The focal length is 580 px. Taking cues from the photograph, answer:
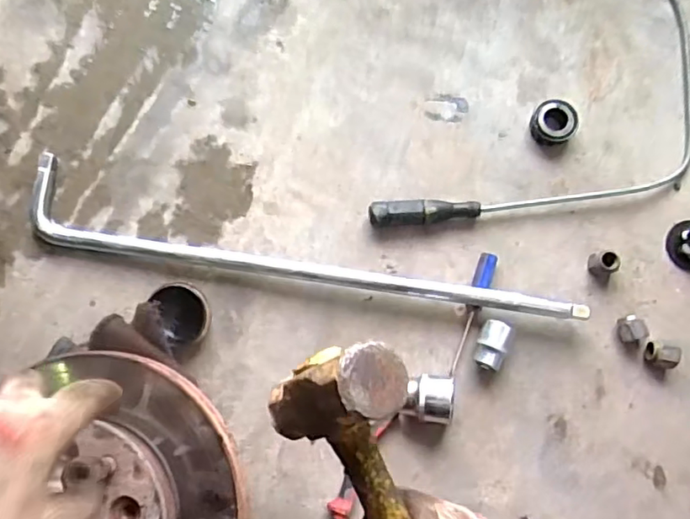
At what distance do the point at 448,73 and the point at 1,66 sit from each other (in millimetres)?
436

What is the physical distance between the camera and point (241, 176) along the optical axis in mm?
552

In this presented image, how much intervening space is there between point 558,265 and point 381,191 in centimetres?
17.6

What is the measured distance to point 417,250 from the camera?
0.539 metres

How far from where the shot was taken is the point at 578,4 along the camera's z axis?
0.594 metres

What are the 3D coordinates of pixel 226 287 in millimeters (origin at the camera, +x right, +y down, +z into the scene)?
(-107, 26, 527)

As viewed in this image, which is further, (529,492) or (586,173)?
(586,173)

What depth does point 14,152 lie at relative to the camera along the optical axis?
0.549 metres

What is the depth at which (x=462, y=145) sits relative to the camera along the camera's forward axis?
0.556 meters

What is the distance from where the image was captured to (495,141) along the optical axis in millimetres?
561

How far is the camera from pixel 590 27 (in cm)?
58.8

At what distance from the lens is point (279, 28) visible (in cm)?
57.9

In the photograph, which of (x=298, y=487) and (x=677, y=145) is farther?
(x=677, y=145)

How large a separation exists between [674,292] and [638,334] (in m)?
0.065

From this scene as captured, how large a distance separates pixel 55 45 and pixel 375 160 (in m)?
0.330

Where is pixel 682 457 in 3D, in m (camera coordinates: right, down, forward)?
(0.288, 0.168, 0.496)

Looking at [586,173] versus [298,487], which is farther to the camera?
[586,173]

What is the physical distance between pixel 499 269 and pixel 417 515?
0.259 metres

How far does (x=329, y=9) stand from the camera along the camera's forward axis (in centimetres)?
58.3

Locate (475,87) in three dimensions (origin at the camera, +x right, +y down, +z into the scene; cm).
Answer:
(12.9, -16.9, 57.4)

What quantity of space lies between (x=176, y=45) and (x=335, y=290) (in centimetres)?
28.9
